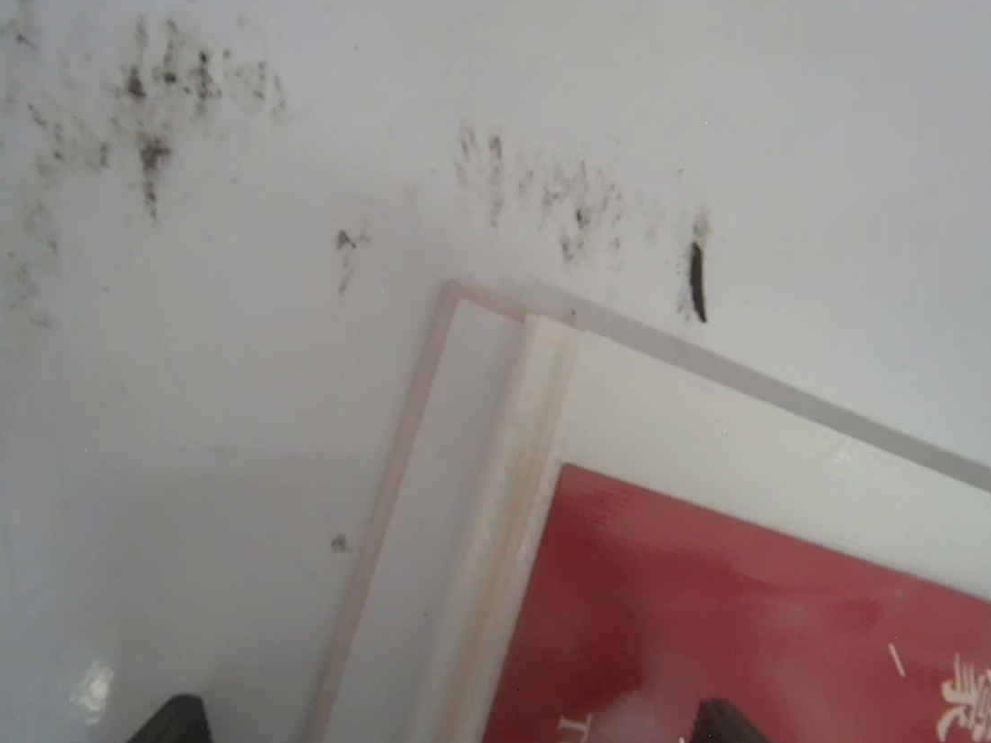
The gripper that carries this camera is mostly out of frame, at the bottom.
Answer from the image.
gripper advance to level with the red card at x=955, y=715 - 0.8 inches
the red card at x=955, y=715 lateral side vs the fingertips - right
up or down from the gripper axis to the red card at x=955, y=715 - down
